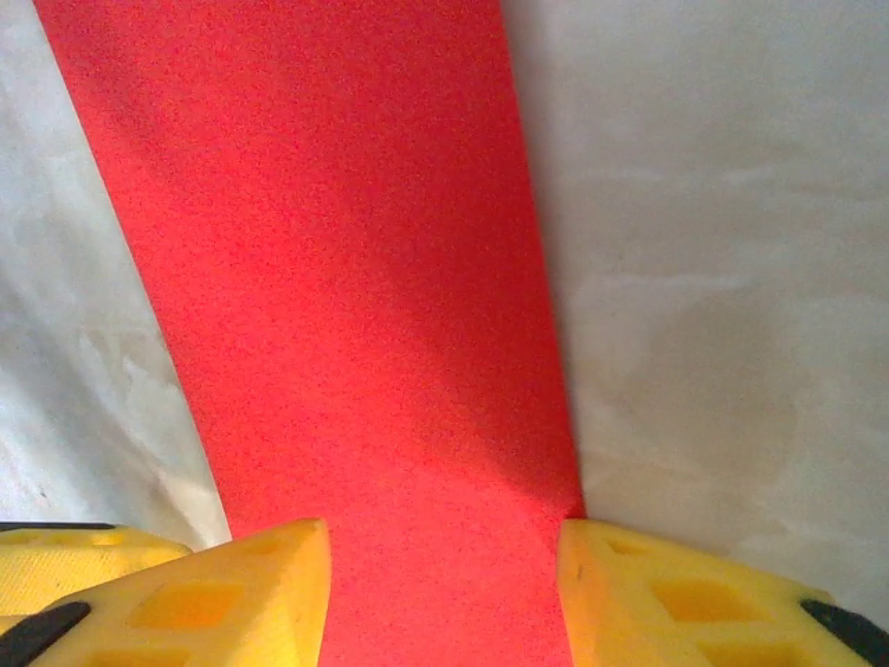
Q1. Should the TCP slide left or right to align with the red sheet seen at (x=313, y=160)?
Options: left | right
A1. left

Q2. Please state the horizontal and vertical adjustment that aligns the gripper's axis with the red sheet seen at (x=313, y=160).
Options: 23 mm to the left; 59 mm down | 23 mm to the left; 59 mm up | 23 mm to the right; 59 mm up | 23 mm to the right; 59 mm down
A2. 23 mm to the left; 59 mm up

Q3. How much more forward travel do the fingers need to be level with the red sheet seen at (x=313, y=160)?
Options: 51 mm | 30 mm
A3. 30 mm

